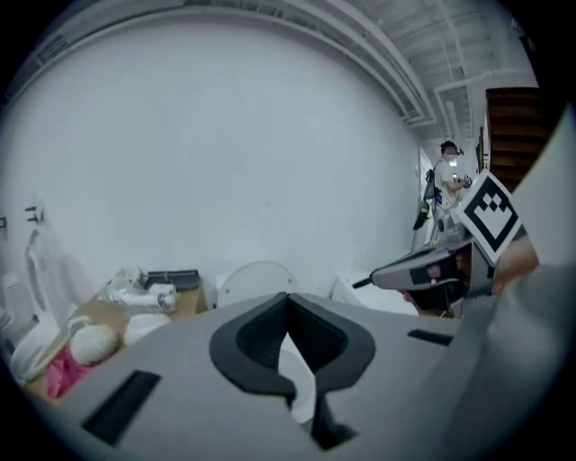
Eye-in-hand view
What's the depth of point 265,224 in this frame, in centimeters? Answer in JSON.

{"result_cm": 73.8}

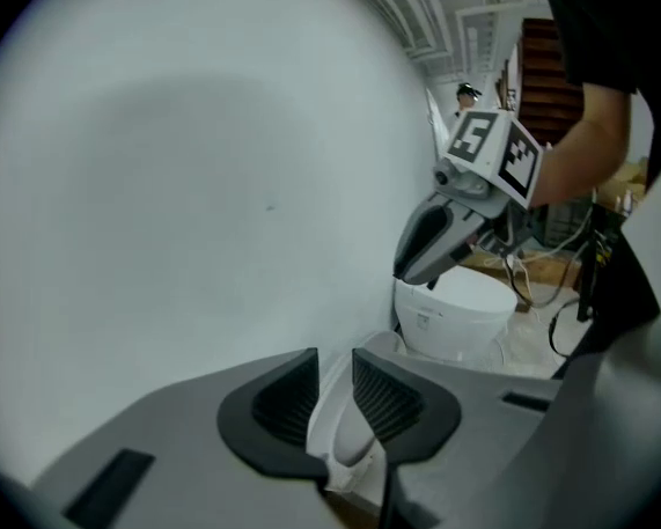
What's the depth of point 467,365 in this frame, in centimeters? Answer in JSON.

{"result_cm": 76.3}

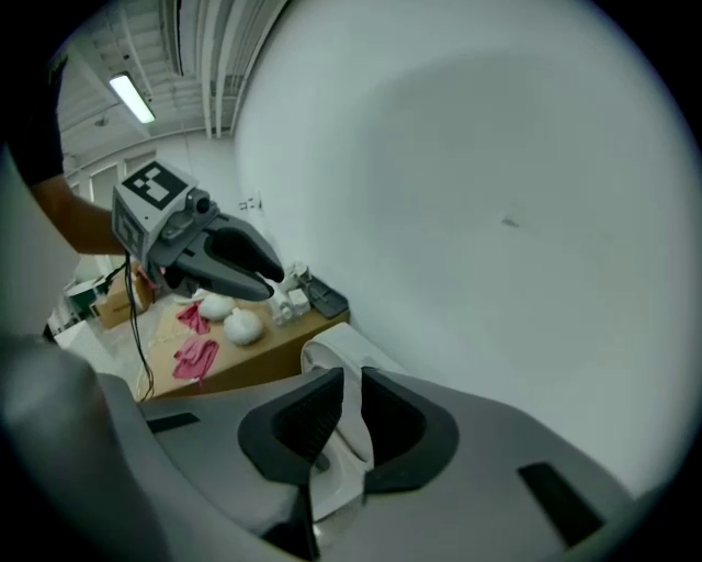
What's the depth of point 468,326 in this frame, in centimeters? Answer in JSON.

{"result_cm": 30.1}

